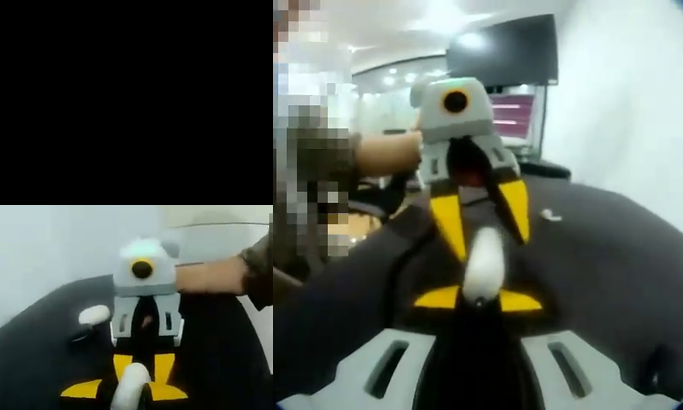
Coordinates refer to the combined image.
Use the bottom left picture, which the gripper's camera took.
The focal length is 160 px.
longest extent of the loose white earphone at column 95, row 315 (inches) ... 2.5
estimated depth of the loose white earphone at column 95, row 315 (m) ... 0.304
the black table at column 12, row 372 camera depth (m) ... 0.224
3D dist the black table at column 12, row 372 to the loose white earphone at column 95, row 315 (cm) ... 19.5
